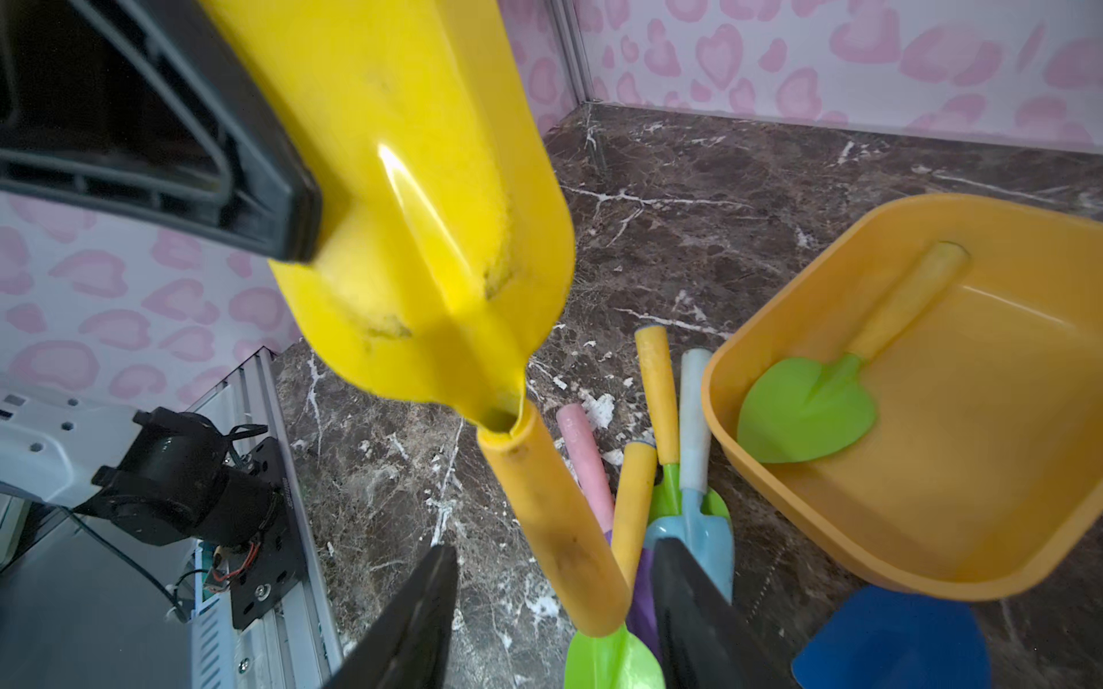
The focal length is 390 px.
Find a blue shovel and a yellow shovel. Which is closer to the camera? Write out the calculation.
Blue shovel: at (698, 529), depth ≈ 24.7 cm
Yellow shovel: at (427, 297), depth ≈ 7.8 cm
Compare the depths: 7.8 < 24.7
Closer: yellow shovel
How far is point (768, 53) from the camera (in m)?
0.494
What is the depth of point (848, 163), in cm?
41.3
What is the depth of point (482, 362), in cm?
8.5
